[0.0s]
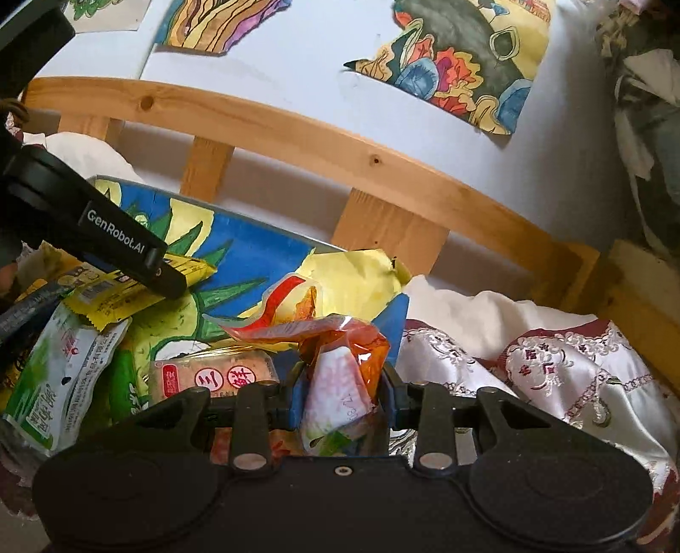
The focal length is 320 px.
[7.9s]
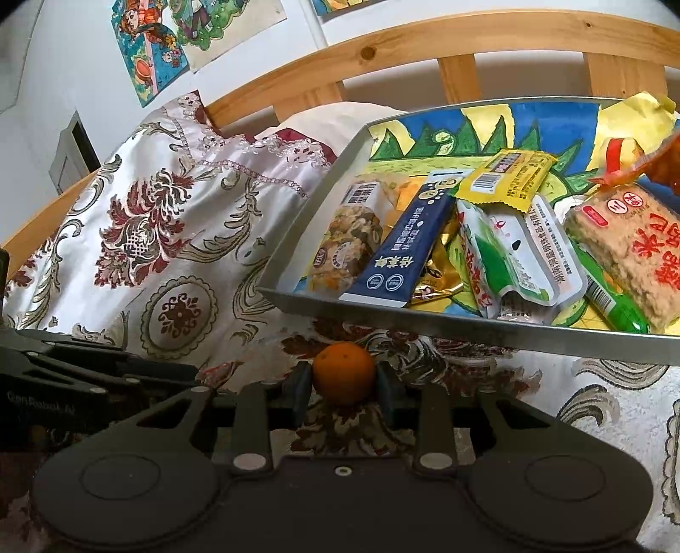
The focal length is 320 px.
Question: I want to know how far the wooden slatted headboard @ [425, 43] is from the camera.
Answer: 273 millimeters

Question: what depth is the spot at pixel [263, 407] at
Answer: 78 millimeters

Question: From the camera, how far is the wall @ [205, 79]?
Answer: 480 millimeters

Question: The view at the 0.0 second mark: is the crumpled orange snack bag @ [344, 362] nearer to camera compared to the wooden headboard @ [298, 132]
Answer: yes

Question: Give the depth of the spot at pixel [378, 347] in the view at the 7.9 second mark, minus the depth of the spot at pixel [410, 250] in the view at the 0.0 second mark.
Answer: -150 millimeters

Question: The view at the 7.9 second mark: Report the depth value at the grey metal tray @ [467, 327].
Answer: 148 millimeters

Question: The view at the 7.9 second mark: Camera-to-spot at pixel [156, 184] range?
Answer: 326 millimeters

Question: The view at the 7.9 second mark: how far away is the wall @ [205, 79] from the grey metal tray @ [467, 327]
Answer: 646 millimeters

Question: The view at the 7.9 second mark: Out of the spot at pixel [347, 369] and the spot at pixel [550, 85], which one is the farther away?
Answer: the spot at pixel [550, 85]

